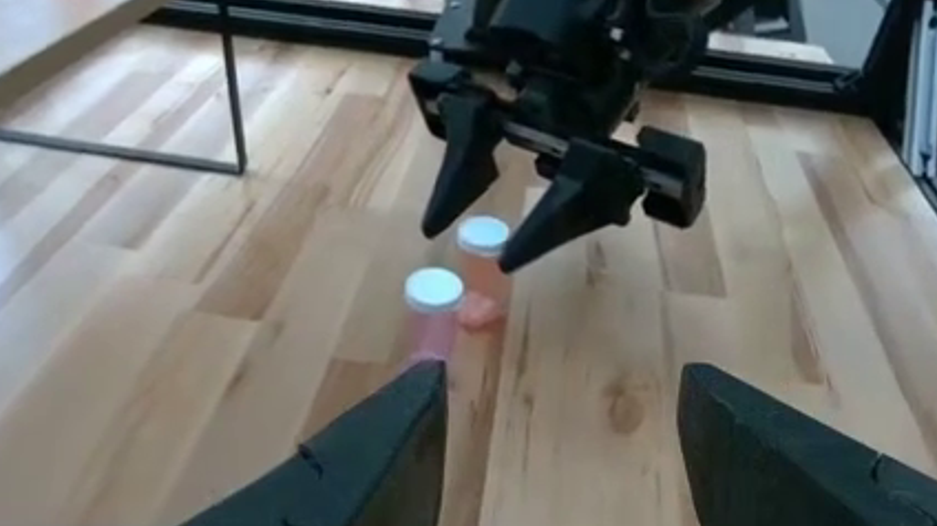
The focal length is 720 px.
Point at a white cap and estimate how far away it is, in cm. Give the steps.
Position in the image: (434, 288)
Endpoints: (405, 290), (462, 290)
Size in pixels = 462 - 405 = 57 px
True size ≈ 2.6 cm
Depth = focal length * true size / size in pixels = 720 * 2.6 / 57 = 32.8 cm
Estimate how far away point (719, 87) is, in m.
0.680
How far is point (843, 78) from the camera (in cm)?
69.3
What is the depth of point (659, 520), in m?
0.314
